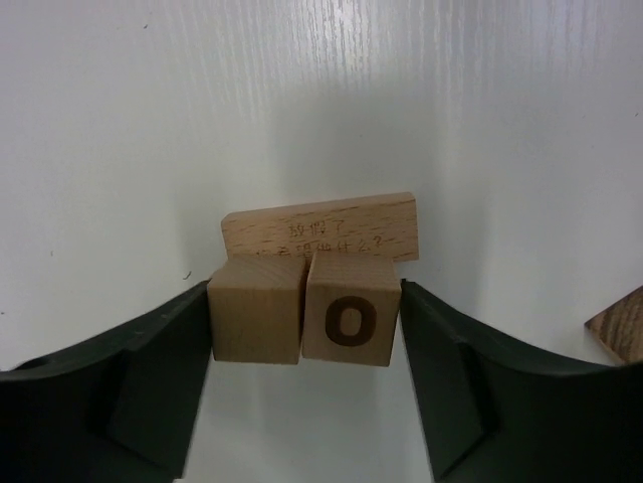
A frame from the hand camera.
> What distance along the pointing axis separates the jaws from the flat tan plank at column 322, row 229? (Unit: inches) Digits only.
0.7
